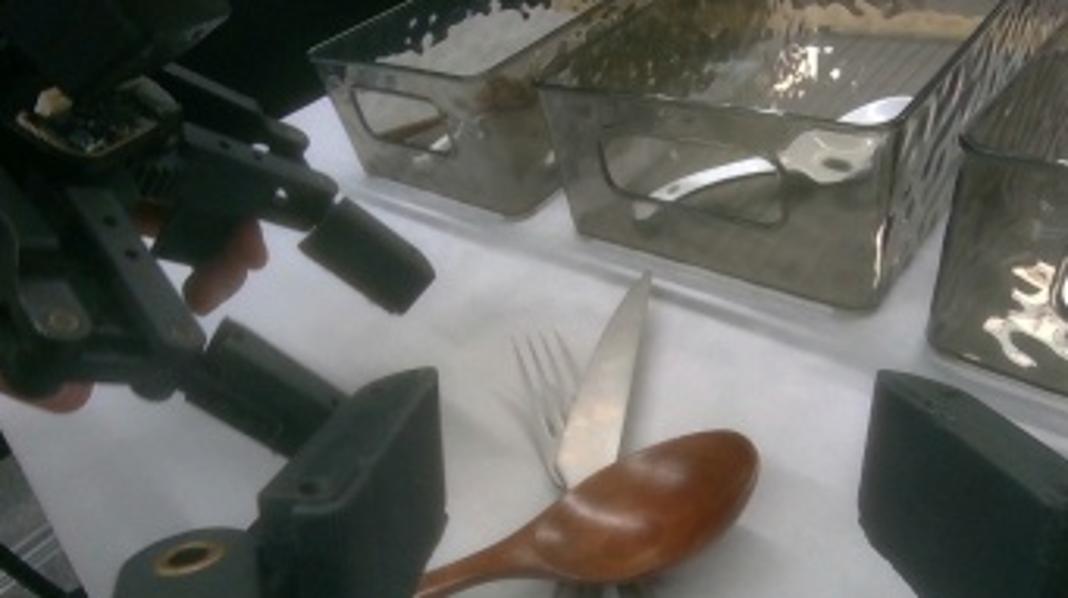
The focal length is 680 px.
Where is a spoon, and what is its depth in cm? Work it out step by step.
Pixel: (662, 499)
Edges: (567, 496), (610, 583)
Apparent size = √((610 − 567)² + (583 − 496)²) = 97 px
Actual size ≈ 2.7 cm
Depth = focal length × actual size ÷ apparent size = 680 × 2.7 ÷ 97 = 18.9 cm
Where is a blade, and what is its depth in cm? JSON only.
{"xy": [593, 427], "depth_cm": 22.9}
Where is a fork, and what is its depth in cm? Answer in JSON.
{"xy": [549, 367], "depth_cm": 27.1}
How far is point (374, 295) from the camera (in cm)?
24.7
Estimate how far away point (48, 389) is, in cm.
13.8
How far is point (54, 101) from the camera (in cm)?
16.0
